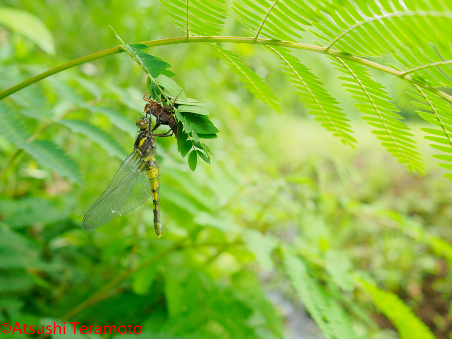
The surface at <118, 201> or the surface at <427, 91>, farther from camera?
The surface at <118, 201>
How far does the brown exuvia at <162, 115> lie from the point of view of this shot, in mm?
~122 millimeters
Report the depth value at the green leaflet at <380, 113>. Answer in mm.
~122 millimeters
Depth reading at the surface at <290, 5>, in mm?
~104 millimeters
